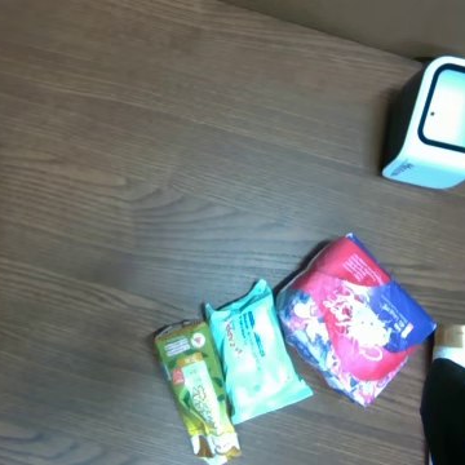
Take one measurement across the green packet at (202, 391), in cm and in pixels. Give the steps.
Physical size ≈ 5.0 cm
Endpoints: (175, 401), (224, 384)
Apparent size = √((224 - 175)² + (401 - 384)²) = 52 px
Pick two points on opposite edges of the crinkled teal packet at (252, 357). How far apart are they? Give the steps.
Physical size ≈ 11.6 cm
Endpoints: (231, 304), (273, 409)
Apparent size = √((273 - 231)² + (409 - 304)²) = 113 px
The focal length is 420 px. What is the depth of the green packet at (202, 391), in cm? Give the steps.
Distance from the camera = focal length × physical size / apparent size = 420 × 5.0 / 52 = 40.4 cm
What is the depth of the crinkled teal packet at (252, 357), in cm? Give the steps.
Distance from the camera = focal length × physical size / apparent size = 420 × 11.6 / 113 = 43.1 cm
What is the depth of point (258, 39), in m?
0.52
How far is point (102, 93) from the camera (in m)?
0.49
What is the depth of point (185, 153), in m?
0.49
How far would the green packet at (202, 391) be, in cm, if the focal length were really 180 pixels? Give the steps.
Distance from the camera = focal length × physical size / apparent size = 180 × 5.0 / 52 = 17.3 cm
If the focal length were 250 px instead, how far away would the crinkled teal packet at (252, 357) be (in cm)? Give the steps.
Distance from the camera = focal length × physical size / apparent size = 250 × 11.6 / 113 = 25.7 cm
